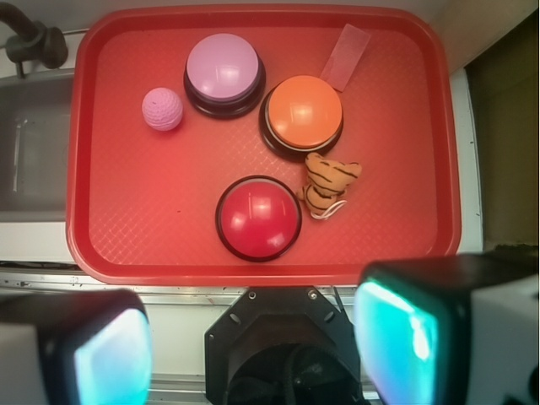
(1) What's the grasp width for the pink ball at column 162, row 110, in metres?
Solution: 0.039 metres
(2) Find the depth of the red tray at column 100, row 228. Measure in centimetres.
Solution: 28.7 centimetres
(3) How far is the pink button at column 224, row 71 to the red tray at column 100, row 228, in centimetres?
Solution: 20.3 centimetres
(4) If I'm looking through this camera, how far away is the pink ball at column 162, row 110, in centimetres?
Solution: 26.5 centimetres
